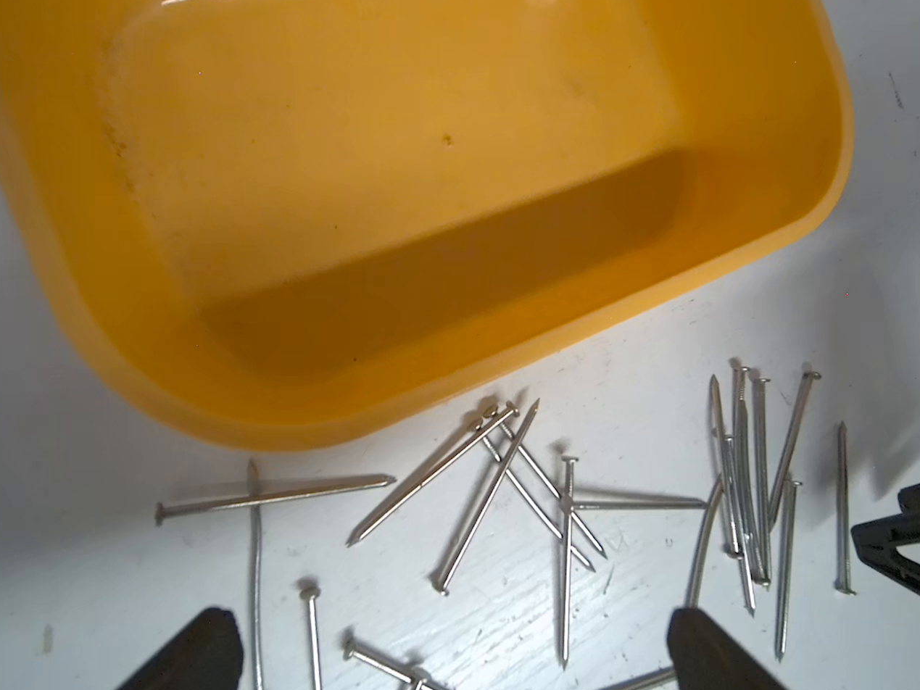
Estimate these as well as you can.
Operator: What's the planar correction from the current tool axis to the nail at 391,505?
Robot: 0.9 inches to the left, 1.4 inches down
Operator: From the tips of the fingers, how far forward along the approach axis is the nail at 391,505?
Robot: 2.7 inches
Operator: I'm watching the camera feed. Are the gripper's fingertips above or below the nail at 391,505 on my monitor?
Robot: below
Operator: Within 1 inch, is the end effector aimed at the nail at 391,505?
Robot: no
